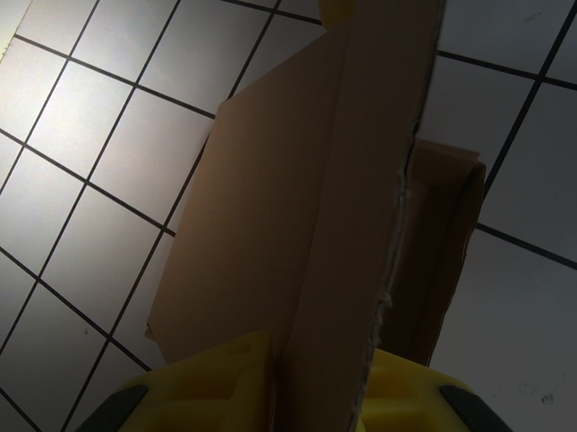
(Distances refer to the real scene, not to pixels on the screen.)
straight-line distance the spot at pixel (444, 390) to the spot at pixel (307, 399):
2.4 cm.
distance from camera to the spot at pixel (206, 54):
30.5 cm.
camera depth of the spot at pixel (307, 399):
6.5 cm.
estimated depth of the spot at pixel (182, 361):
7.4 cm.
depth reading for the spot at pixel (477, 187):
21.5 cm.
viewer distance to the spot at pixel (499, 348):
20.1 cm.
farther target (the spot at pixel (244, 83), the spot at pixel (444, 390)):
The spot at pixel (244, 83).
